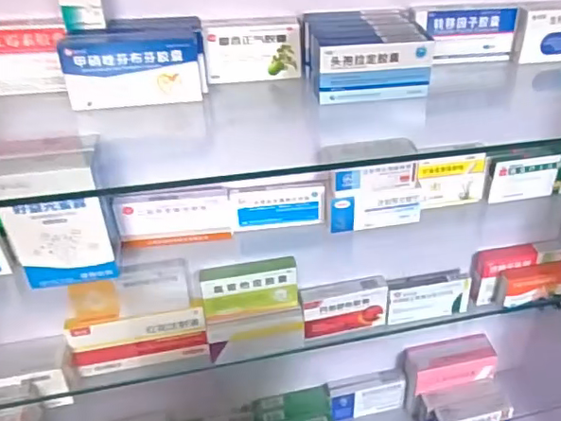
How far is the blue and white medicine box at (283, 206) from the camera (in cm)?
77.6
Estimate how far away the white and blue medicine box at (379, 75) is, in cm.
59.9
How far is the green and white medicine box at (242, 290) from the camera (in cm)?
83.2
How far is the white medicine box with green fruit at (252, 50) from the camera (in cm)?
63.8
